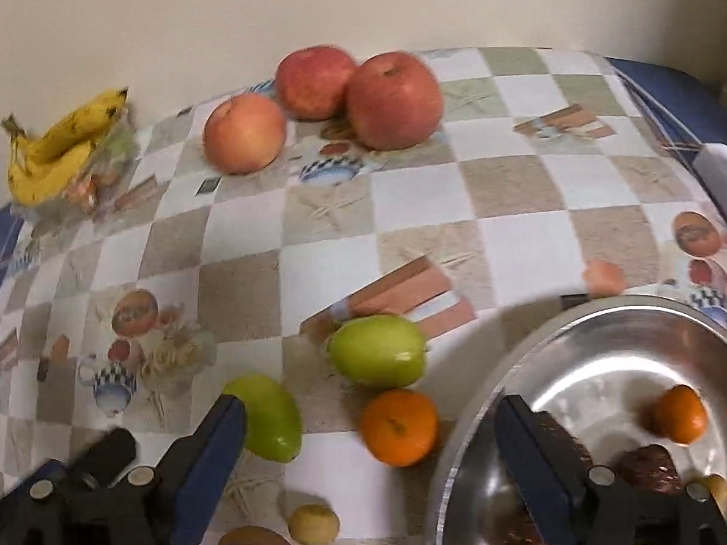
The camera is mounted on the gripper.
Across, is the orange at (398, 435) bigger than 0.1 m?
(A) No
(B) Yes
(A) No
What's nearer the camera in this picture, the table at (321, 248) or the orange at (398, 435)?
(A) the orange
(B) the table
(A) the orange
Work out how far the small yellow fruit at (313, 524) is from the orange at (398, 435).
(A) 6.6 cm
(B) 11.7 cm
(A) 6.6 cm
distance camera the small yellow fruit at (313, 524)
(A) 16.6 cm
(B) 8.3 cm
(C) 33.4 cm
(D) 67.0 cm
(A) 16.6 cm
